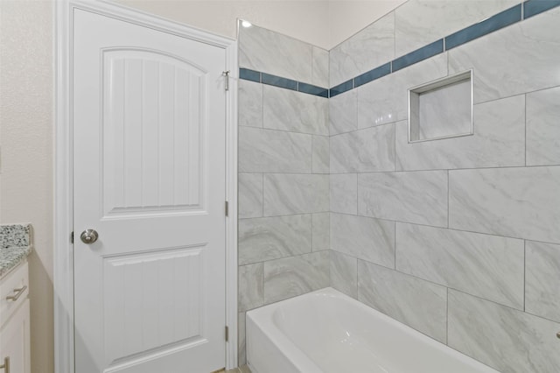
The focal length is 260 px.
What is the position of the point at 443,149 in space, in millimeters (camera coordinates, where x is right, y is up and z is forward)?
(865, 197, 1376)

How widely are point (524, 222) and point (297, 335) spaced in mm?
1434

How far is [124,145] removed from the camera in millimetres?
1428

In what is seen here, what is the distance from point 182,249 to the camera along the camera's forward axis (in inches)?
63.2

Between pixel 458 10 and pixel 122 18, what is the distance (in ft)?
5.80

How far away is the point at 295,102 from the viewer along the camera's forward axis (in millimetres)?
1970

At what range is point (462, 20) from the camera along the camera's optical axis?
4.25ft

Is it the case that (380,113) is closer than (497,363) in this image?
No

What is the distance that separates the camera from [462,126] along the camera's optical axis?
1.35 m

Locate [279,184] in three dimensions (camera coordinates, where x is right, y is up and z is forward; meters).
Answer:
(0.00, 0.02, 1.90)

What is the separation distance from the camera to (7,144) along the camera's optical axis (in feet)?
3.98

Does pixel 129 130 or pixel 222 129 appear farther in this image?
pixel 222 129

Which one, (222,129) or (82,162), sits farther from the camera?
(222,129)

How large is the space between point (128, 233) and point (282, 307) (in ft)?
3.66

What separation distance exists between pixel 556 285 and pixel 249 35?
2.08 metres

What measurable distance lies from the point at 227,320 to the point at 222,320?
1.1 inches

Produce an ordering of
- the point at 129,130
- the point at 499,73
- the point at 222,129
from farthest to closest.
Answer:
the point at 222,129 → the point at 129,130 → the point at 499,73

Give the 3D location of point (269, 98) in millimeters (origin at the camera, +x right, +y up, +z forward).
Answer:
(-78, 628, 1855)

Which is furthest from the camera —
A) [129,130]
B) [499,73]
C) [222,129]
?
[222,129]

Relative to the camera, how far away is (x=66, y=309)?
130cm

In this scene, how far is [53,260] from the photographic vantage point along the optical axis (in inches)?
50.9

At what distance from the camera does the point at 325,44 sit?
2145 mm

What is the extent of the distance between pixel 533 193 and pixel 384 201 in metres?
0.72
